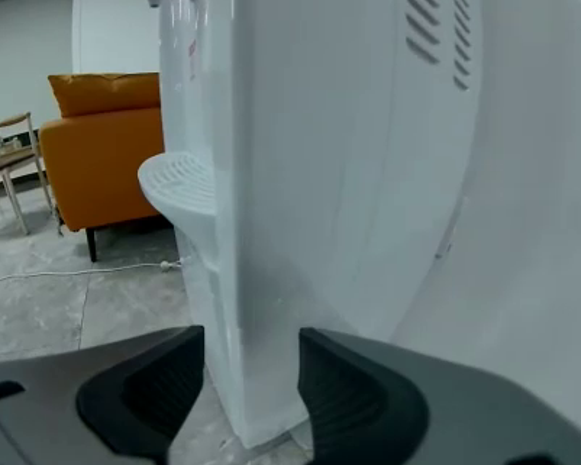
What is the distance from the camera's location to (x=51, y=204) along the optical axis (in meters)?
0.888

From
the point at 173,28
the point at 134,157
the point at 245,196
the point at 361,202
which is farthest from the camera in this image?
the point at 134,157

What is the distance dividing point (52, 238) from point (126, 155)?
702 mm

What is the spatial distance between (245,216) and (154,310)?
0.630 m

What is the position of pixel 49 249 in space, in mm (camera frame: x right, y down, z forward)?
(-1068, 94, 631)

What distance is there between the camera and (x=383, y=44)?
0.263 feet

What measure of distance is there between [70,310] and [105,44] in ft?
9.171

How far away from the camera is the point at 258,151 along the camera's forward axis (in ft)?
0.225

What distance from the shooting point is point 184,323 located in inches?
20.38

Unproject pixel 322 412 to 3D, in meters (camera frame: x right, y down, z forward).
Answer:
(0.016, 0.077, 0.080)

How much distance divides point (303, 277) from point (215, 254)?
4.8 cm

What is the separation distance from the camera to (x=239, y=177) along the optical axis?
70 millimetres

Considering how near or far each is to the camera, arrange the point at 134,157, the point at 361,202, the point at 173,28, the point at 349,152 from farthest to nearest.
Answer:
the point at 134,157, the point at 173,28, the point at 361,202, the point at 349,152

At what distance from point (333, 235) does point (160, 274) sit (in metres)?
0.738

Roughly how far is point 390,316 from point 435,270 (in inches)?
4.40

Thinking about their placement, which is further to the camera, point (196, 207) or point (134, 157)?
point (134, 157)

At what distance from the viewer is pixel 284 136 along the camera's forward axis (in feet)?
0.237

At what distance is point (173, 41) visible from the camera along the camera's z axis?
0.193 m

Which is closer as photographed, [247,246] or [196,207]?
[247,246]

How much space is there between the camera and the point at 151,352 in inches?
2.25

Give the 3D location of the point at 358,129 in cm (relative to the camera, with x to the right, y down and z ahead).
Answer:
(3.2, -4.6, 9.3)

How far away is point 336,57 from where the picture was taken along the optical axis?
70 millimetres

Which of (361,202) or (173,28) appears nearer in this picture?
(361,202)
